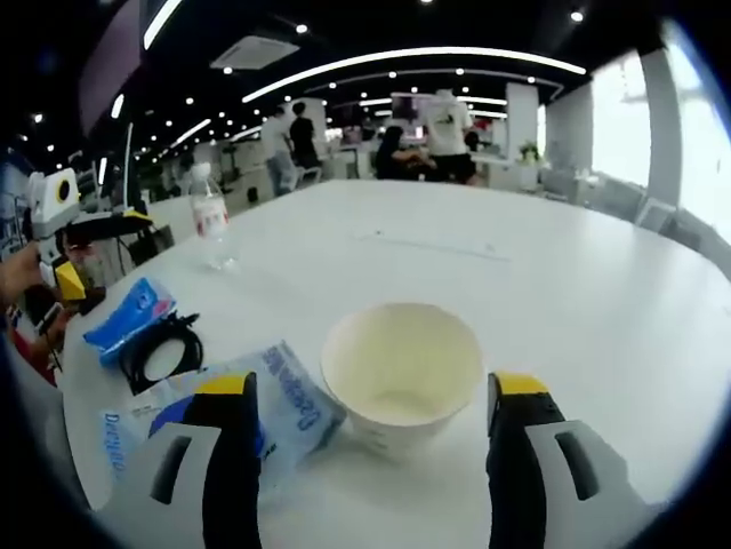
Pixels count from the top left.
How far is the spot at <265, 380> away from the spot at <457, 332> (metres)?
That's roughly 0.141 m.

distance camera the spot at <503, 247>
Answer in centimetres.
Somewhere near 35.6 cm.

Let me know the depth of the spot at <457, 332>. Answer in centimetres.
The camera is 11.0 cm from the spot at <457, 332>.

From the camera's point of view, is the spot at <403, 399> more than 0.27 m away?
Nope.

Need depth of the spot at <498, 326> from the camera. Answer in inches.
Somewhere near 8.1 in.

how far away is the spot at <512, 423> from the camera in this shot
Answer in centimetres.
About 5.9 cm from the camera.

